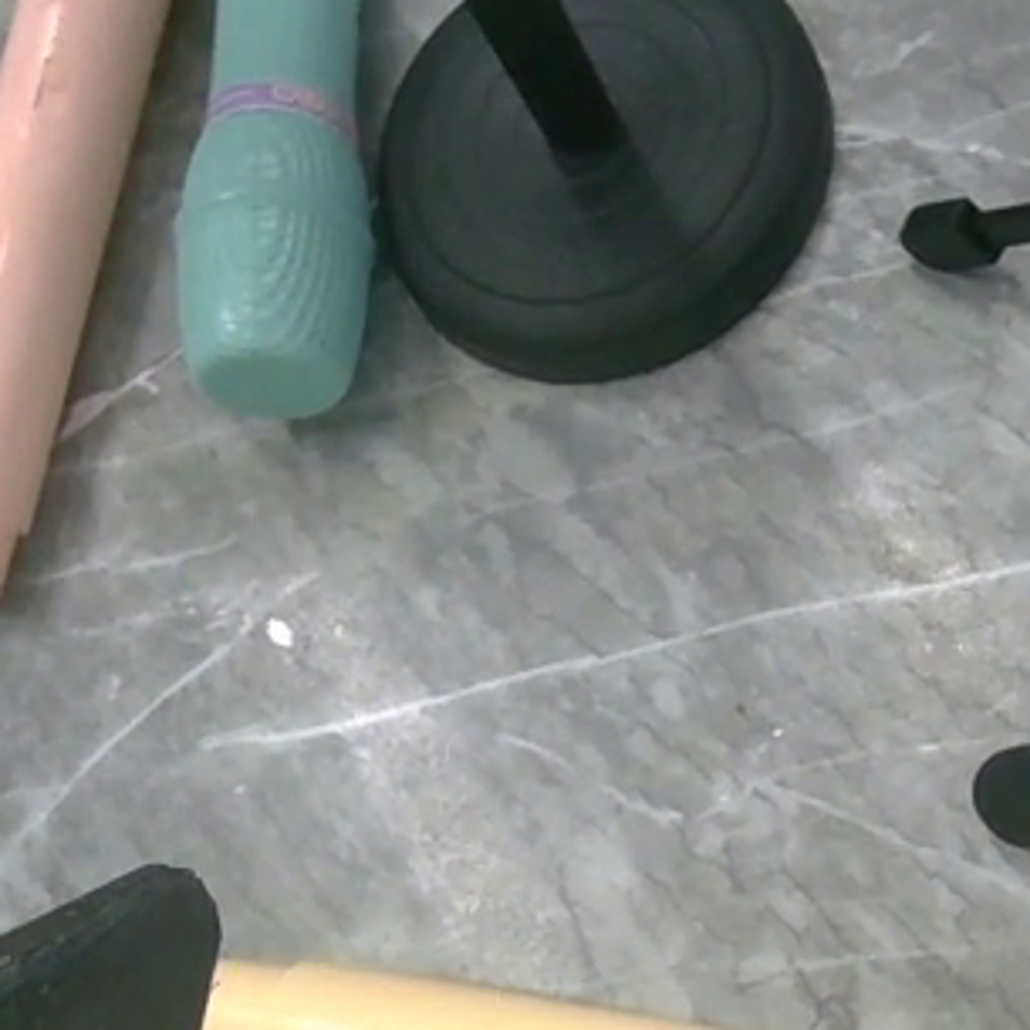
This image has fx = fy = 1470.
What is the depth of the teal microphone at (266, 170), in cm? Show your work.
Real size ≈ 3.8 cm
Endpoints: (190, 170), (363, 170)
Size in pixels = 363 - 190 = 173 px
Depth = focal length · real size / size in pixels = 1470 · 3.8 / 173 = 32.3 cm
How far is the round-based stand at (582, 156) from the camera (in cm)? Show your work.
Real size ≈ 10.9 cm
Endpoints: (381, 139), (829, 177)
Size in pixels = √((829 - 381)² + (177 - 139)²) = 450 px
Depth = focal length · real size / size in pixels = 1470 · 10.9 / 450 = 35.6 cm
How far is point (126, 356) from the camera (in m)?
0.379
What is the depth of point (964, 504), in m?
0.311
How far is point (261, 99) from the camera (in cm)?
33.3
